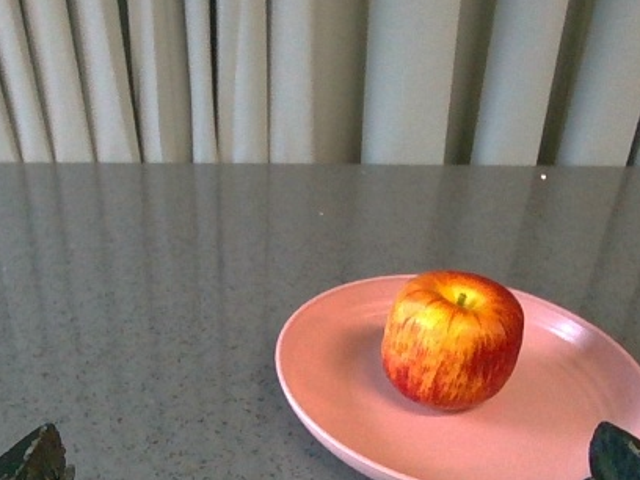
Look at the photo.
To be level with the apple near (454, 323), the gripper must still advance 176 mm.
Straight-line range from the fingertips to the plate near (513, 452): 244 mm.
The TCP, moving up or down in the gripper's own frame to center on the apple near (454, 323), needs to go 90 mm down.
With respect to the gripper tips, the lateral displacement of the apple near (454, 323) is 84 mm right.
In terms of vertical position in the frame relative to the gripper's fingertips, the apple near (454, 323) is further up.
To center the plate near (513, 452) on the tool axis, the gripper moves 117 mm right and 150 mm down.
